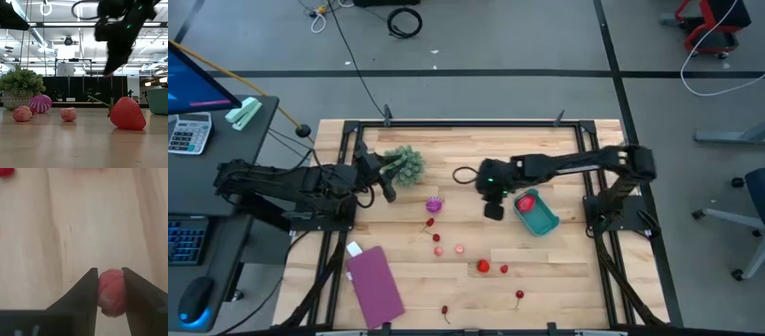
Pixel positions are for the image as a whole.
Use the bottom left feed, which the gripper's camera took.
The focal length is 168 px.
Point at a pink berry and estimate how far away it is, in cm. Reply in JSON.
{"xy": [111, 292], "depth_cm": 9.0}
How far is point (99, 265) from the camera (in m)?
0.210
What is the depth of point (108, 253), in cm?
21.1
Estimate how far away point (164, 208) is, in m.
0.215
